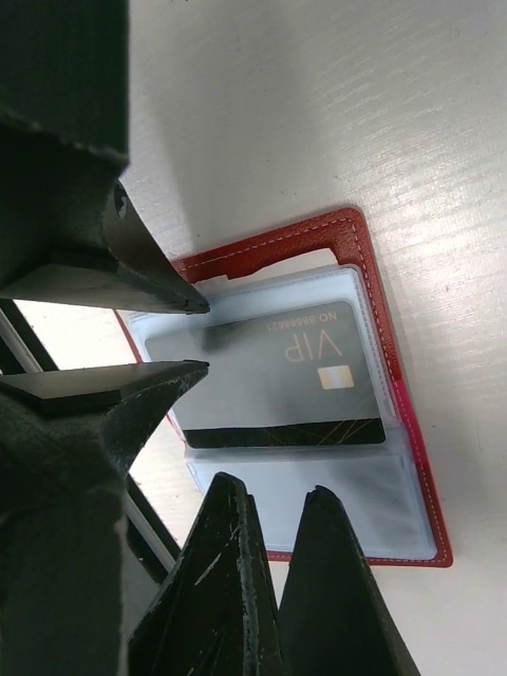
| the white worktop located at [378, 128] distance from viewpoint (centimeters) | 10.6 |
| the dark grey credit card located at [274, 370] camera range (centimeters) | 14.9 |
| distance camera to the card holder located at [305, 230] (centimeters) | 12.5 |
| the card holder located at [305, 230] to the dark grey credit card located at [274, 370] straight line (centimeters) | 5.1 |
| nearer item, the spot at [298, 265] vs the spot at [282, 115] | spot at [282, 115] |
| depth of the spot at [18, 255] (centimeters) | 6.9 |
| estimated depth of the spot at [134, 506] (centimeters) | 23.8 |
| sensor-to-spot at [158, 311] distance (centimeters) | 14.9 |
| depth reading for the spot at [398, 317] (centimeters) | 12.9 |
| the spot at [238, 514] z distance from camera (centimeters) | 11.3 |
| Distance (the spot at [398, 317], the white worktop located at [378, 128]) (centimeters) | 5.4 |
